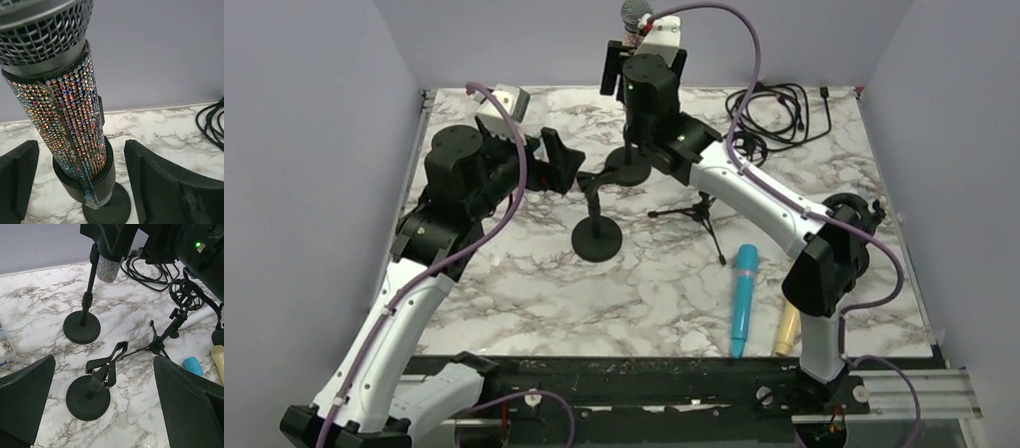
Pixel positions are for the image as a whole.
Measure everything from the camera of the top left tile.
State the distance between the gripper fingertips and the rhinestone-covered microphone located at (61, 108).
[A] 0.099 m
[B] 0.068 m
B
